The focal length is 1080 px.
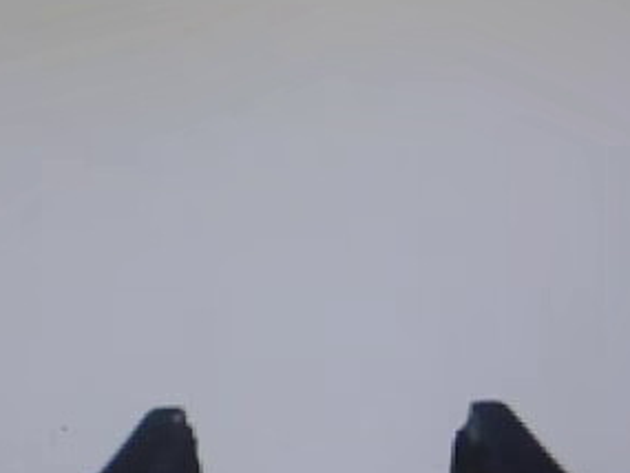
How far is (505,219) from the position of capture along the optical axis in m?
0.423

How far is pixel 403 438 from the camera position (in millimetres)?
367

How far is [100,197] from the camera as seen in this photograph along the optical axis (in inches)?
16.93

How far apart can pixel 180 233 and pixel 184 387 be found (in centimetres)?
6.8

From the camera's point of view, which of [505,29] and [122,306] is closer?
[122,306]

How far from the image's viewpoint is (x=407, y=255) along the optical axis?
41.3cm

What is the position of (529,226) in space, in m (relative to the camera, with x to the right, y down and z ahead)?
(0.084, -0.004, 0.422)

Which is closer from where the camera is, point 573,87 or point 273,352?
point 273,352

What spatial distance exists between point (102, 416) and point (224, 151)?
126mm

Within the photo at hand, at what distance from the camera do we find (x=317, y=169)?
0.440 metres

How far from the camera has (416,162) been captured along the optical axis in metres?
0.441

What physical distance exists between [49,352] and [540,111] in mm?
223

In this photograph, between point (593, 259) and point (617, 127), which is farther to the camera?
point (617, 127)

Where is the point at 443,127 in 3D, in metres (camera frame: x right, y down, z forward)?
(0.054, -0.046, 0.453)

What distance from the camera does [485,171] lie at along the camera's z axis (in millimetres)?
439

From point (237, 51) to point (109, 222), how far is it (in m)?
0.106

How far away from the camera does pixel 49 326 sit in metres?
0.394

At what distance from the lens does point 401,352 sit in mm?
388

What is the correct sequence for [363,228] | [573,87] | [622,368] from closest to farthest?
1. [622,368]
2. [363,228]
3. [573,87]

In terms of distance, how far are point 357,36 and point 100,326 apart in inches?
7.14

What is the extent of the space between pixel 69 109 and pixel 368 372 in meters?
0.176

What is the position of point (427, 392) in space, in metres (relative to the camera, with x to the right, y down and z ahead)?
(0.039, 0.054, 0.378)

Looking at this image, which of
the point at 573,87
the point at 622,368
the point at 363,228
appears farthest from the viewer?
the point at 573,87
